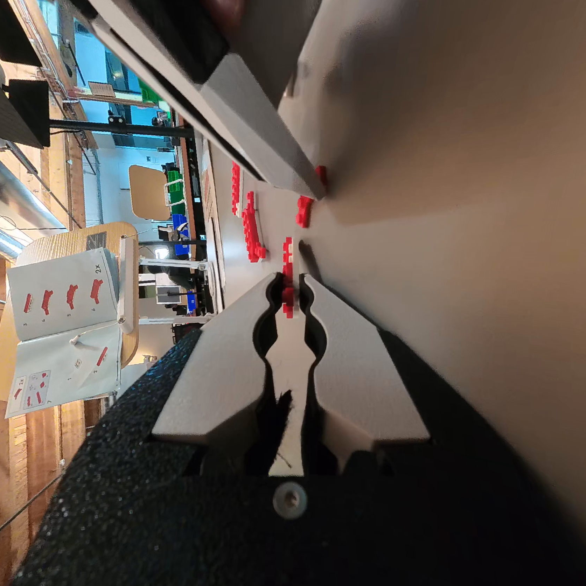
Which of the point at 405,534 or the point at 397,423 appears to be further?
the point at 397,423

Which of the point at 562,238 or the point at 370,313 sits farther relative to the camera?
the point at 370,313

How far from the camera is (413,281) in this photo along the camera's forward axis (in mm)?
87

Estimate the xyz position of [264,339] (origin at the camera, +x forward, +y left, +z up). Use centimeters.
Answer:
(10.5, 1.1, -1.8)

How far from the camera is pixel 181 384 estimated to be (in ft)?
0.243

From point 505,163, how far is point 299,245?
11.3 cm

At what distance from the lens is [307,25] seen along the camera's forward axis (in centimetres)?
9.8

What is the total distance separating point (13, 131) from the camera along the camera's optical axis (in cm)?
55.9

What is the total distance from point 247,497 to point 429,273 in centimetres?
7.1

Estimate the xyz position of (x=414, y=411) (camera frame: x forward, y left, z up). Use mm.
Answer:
(69, -30, -29)

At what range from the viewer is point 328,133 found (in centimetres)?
12.7

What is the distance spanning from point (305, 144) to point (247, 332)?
108mm

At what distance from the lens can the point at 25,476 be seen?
4.037 m

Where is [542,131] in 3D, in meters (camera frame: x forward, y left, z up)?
(0.055, -0.047, 0.030)

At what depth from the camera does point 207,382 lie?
0.075 meters

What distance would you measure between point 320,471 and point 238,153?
0.159 m

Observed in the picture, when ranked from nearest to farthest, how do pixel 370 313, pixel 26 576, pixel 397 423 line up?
pixel 26 576 → pixel 397 423 → pixel 370 313

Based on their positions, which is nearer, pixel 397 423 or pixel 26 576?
pixel 26 576

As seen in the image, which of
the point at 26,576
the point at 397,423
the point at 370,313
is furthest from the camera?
the point at 370,313

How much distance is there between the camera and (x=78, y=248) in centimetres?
57.1

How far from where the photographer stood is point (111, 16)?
0.083m

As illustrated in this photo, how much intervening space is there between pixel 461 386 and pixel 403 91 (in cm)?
8.5

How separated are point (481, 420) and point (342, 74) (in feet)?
0.419
